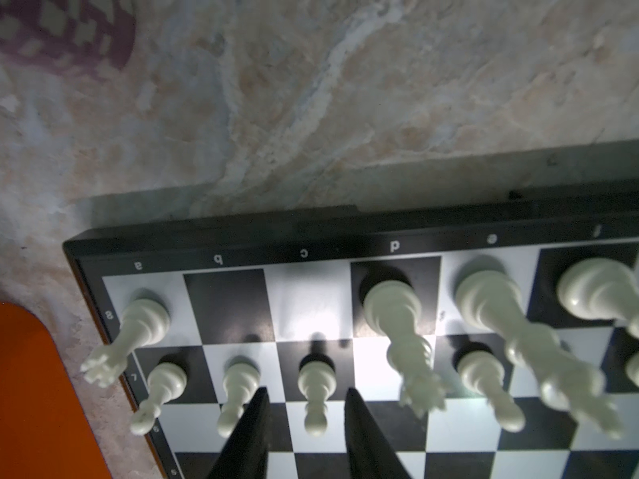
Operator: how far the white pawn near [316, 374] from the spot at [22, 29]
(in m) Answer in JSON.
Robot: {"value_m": 0.126}
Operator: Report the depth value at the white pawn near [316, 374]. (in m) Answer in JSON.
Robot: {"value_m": 0.107}
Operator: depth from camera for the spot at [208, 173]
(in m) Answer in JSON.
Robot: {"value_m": 0.104}
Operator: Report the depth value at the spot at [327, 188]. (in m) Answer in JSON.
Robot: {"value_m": 0.105}
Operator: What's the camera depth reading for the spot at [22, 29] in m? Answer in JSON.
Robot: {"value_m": 0.059}
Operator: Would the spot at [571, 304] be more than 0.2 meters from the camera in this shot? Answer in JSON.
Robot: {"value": false}
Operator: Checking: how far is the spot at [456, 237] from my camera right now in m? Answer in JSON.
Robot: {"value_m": 0.093}
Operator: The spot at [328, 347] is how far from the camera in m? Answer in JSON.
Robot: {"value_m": 0.109}
